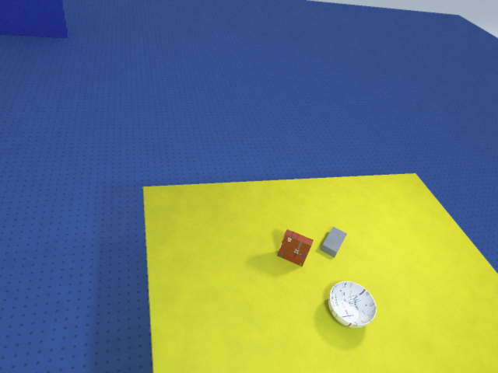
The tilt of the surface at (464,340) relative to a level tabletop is 0°.
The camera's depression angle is 42°.
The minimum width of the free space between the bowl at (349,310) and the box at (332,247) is 11 centimetres.
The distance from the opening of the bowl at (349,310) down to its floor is 5 centimetres.
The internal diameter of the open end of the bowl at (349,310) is 11 centimetres.
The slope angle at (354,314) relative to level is 1°.
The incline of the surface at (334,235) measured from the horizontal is 0°.
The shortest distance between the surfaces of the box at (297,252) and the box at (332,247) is 7 centimetres.
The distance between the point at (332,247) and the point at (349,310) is 18 centimetres.
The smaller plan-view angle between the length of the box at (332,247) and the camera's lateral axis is 59°.
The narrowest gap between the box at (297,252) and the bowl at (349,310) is 10 centimetres.
